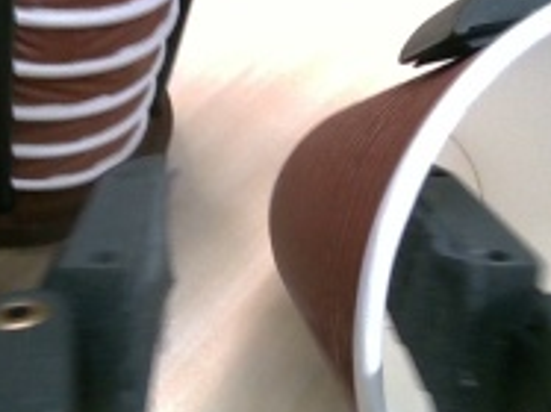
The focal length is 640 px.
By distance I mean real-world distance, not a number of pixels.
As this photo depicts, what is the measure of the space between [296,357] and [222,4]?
17.8 cm

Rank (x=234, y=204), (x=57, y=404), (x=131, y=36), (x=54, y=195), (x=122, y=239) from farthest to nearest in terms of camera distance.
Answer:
(x=234, y=204) → (x=54, y=195) → (x=131, y=36) → (x=122, y=239) → (x=57, y=404)

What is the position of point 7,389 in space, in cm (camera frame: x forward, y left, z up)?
(6.0, 2.6, -1.8)

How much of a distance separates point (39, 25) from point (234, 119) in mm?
119

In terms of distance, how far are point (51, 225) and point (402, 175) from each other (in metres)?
0.12

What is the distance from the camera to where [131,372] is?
0.265ft

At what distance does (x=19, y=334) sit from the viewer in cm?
6.8

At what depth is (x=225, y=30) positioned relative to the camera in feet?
0.93

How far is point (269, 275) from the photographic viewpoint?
20.4cm

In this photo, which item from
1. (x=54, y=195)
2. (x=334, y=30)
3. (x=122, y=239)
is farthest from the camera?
(x=334, y=30)

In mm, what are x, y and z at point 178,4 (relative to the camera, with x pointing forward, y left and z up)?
(184, 29, 60)

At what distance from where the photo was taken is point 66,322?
7.1 centimetres

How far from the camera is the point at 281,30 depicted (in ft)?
0.97

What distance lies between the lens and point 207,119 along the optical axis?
24.1cm

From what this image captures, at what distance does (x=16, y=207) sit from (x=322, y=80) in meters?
0.15

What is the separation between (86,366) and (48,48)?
0.285 ft

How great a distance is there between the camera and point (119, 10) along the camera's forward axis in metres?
0.14

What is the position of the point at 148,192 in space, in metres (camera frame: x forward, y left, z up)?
(0.099, 0.020, 0.002)

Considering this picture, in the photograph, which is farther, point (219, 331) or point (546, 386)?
point (219, 331)

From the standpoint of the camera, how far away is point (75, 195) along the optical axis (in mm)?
183

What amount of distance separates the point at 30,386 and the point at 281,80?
0.736ft

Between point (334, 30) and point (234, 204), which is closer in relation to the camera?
point (234, 204)

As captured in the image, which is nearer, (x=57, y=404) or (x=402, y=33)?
(x=57, y=404)
